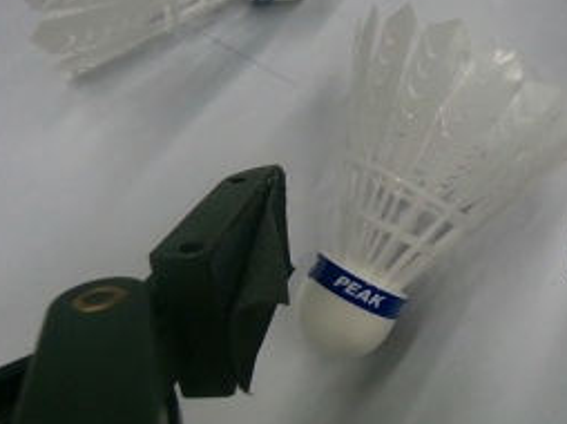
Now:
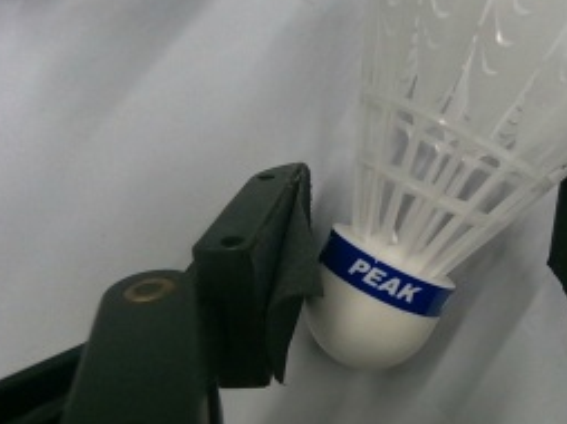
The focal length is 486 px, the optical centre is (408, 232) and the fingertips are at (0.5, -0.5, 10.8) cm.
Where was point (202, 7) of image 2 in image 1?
[214, 92]
